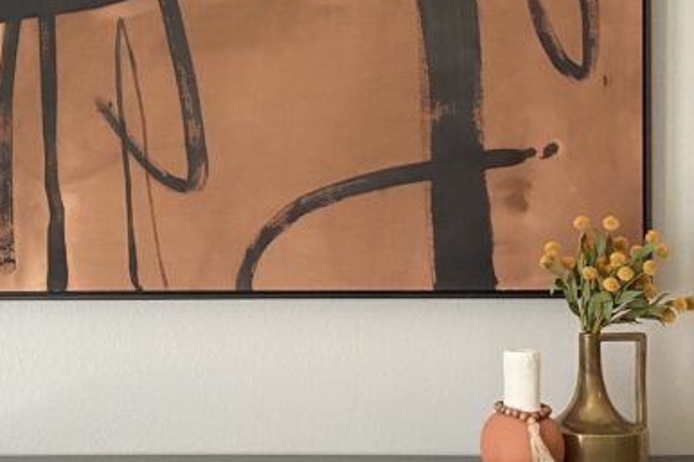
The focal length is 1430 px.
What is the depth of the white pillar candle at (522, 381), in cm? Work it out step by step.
Opposite edges: (523, 349), (523, 412)
Actual span ~ 10.8 cm
Apparent span = 412 - 349 = 63 px
Depth = focal length * actual span / apparent span = 1430 * 10.8 / 63 = 245.1 cm
